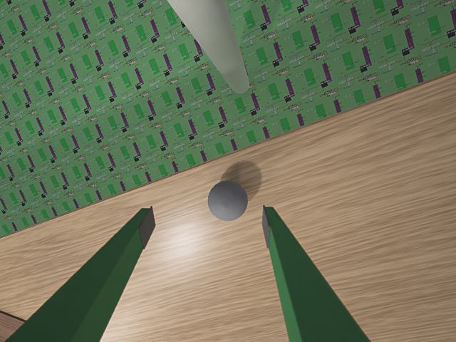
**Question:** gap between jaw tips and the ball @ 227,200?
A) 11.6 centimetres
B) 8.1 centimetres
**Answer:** A

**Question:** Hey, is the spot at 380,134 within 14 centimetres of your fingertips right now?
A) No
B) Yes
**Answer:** A

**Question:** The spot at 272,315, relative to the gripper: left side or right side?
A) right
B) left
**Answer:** A

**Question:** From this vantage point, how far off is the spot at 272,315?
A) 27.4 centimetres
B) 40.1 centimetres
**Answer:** A

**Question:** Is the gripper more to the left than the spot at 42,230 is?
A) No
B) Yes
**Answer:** A

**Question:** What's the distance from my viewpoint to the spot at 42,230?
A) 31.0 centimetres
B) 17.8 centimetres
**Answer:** A

